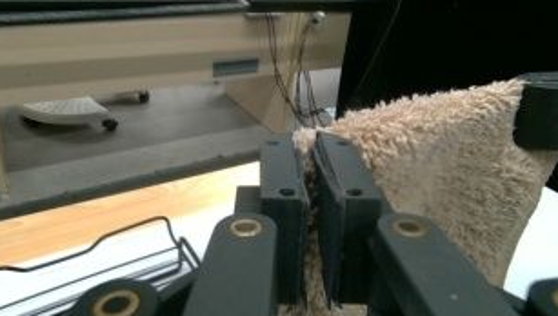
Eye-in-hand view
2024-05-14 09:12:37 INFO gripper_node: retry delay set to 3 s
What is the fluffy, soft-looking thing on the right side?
It is a piece of fluffy cloth, like a towel.
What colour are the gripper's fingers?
Black or dark grey
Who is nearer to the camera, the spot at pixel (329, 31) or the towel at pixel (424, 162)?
the towel at pixel (424, 162)
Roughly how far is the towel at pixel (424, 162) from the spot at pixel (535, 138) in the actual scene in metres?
approximately 0.05m
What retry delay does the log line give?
The retry delay is 3 s.
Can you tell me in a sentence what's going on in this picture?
A dark gripper is holding a fluffy tan cloth above a table, with a desk, some hanging cables and a wheeled base on the floor behind it.
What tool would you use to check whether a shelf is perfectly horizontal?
A spirit level
